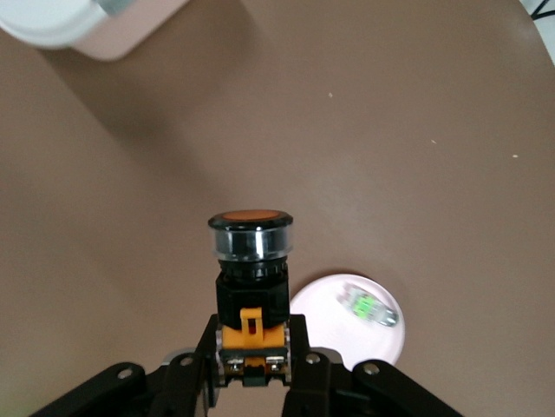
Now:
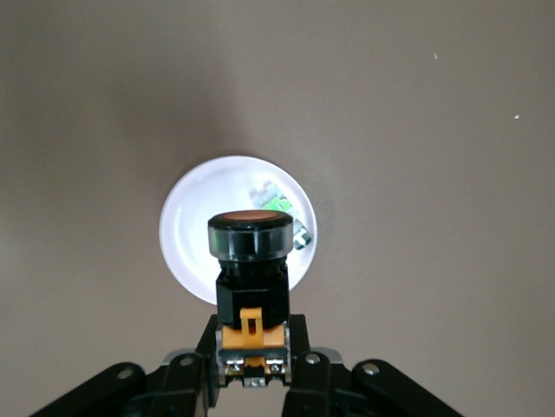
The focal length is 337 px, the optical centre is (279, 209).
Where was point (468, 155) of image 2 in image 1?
[489, 199]
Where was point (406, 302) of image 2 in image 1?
[488, 327]
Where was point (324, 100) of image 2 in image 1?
[364, 209]
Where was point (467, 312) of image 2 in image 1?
[542, 315]
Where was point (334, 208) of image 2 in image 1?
[403, 282]
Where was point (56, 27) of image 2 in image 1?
[158, 243]
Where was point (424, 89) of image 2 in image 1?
[434, 168]
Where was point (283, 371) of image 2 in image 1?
moved
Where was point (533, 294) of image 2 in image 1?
out of view
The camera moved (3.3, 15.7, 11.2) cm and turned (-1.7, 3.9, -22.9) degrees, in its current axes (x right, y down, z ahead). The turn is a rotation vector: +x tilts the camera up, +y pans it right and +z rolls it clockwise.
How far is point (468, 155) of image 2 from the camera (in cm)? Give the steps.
Same point in image 1: (489, 199)
Lens distortion: small
Corrected for the turn = (489, 199) rotated by (1.7, -3.9, 22.9) degrees = (448, 265)
Parallax in y = 265 - 155 = 110 px
Pixels from centre = 265 - 209 = 56 px
Depth = (focal length · move down - pixels from centre · move ahead) / parallax = (337 · 15.7 - 56 · 11.2) / 110 = (5290.9 - 627.2) / 110 = 4663.7 / 110 = 42.4 cm
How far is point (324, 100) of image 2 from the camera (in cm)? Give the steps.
Same point in image 1: (364, 209)
Lens distortion: small
Corrected for the turn = (364, 209) rotated by (1.7, -3.9, 22.9) degrees = (336, 227)
Parallax in y = 227 - 100 = 127 px
Pixels from centre = 227 - 209 = 18 px
Depth = (focal length · move down - pixels from centre · move ahead) / parallax = (337 · 15.7 - 18 · 11.2) / 127 = (5290.9 - 201.6) / 127 = 5089.3 / 127 = 40.1 cm
